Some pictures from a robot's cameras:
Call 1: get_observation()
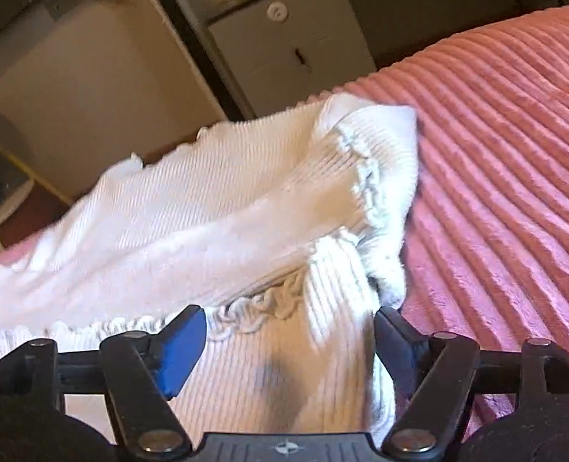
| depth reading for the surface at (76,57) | 1.6 m |
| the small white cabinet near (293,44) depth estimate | 1.2 m |
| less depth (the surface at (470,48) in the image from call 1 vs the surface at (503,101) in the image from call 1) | The surface at (503,101) in the image from call 1 |
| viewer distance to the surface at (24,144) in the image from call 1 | 1.8 m |
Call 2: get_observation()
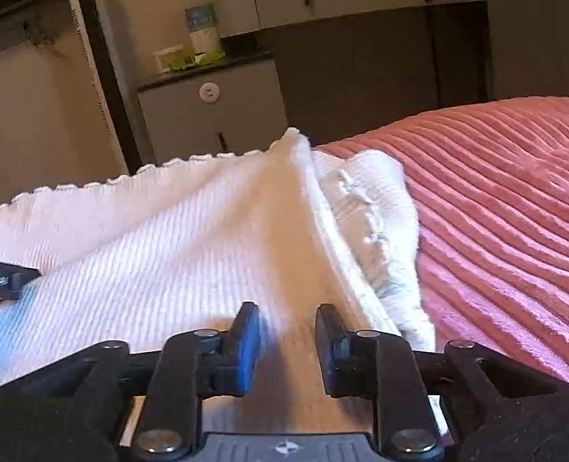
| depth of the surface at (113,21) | 1.3 m |
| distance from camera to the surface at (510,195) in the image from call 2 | 0.2 m |
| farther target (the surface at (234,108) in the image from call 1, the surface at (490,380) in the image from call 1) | The surface at (234,108) in the image from call 1 |
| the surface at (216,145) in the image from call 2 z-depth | 1.2 m |
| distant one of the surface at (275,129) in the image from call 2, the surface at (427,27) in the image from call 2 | The surface at (427,27) in the image from call 2 |
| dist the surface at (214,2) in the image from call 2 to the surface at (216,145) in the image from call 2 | 0.5 m |
